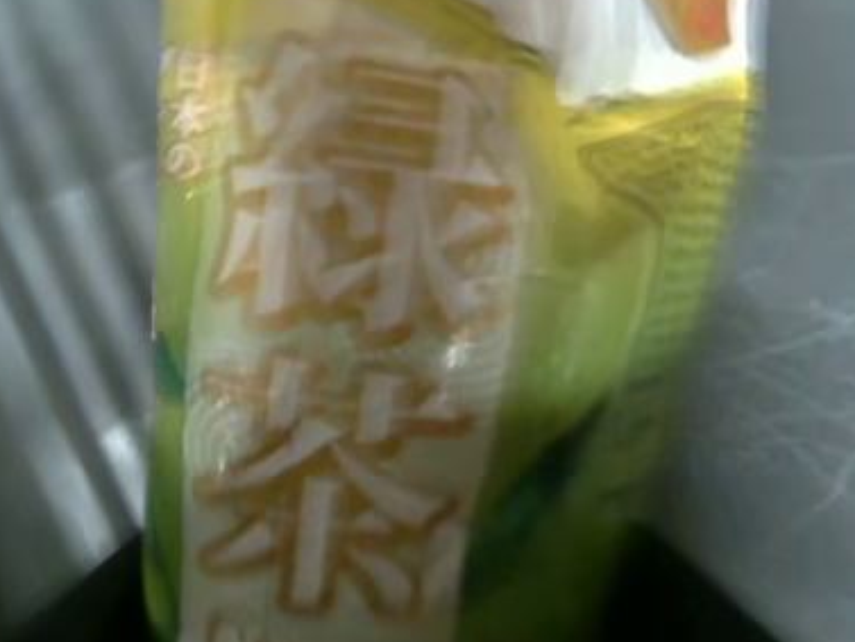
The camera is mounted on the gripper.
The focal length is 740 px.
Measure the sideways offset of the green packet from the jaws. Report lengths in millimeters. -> right by 6 millimetres
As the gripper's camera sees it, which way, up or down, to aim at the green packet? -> up
